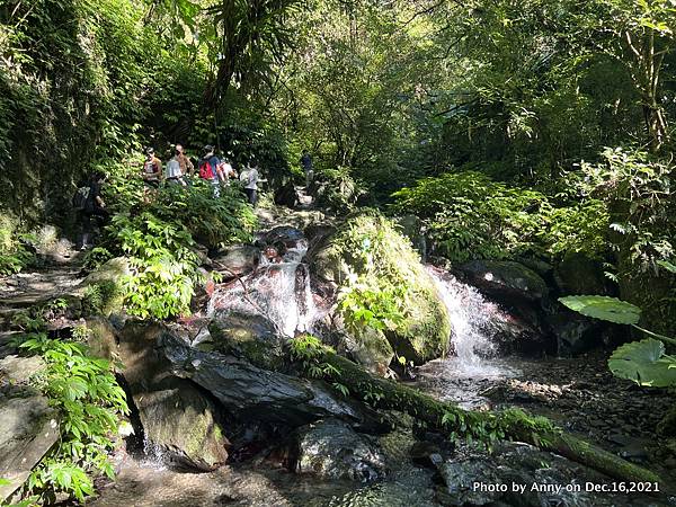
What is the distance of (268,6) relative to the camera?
37.7ft

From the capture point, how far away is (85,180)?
10789 millimetres

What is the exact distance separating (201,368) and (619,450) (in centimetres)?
499

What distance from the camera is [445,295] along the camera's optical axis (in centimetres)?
1007

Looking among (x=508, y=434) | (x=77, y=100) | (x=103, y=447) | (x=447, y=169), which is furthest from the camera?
(x=447, y=169)

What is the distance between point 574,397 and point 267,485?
16.3 feet

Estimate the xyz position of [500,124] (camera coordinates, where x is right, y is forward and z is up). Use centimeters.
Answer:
(511, 1398, 405)

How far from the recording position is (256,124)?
54.4 feet

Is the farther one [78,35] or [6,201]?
[78,35]

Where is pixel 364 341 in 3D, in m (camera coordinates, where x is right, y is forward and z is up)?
(0.45, 7.58, -1.51)

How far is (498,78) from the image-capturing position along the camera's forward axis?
13203mm

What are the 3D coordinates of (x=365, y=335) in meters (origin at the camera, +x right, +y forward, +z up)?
(0.48, 7.67, -1.41)

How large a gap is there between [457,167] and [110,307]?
49.2ft

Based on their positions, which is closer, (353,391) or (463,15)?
(353,391)

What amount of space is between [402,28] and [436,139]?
4.41 meters

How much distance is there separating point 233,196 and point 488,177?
25.1 feet

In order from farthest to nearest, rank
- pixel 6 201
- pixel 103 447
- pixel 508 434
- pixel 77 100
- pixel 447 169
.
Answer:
pixel 447 169 > pixel 77 100 > pixel 6 201 > pixel 508 434 > pixel 103 447

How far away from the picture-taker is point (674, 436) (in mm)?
5449

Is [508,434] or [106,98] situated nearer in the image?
[508,434]

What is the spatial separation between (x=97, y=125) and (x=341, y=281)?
26.1 ft

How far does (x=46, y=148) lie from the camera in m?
9.22

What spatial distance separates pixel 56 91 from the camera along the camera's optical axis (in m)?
9.59

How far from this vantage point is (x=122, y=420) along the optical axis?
486cm
